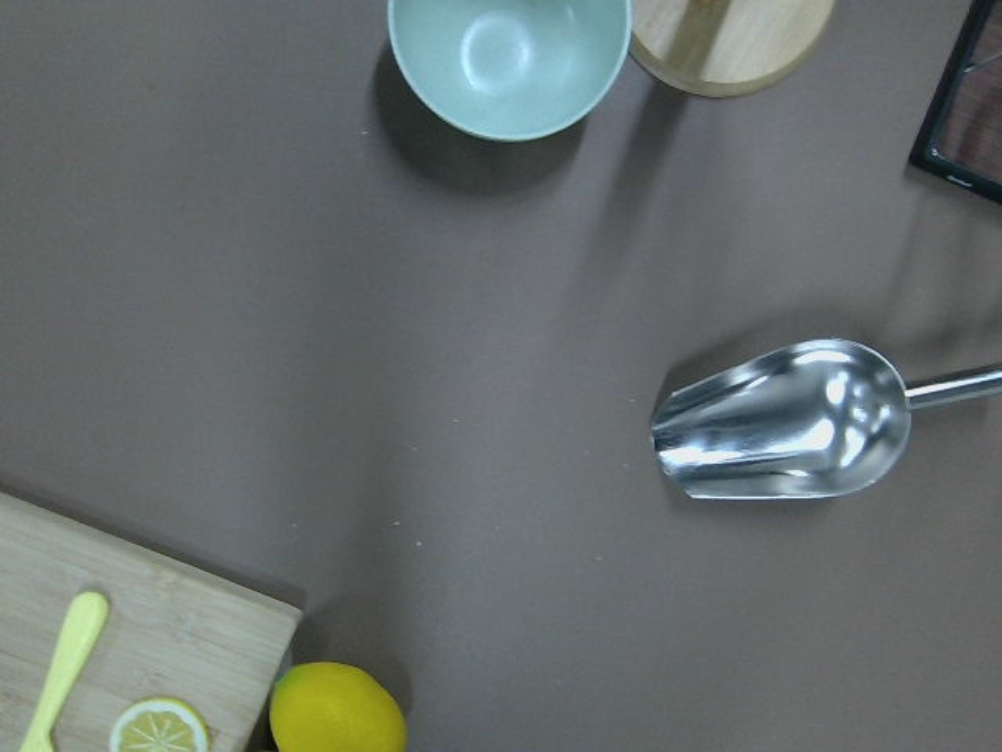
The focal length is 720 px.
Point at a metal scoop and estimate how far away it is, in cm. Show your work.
Position in the image: (805, 422)
Edges: (825, 340), (829, 495)
Size in pixels = sqrt((829 - 825)^2 + (495 - 340)^2) = 155 px
True size ≈ 9.5 cm
Distance from the camera = focal length * true size / size in pixels = 720 * 9.5 / 155 = 44.1 cm
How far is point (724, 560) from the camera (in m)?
0.481
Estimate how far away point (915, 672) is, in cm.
49.3
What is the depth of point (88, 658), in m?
0.440
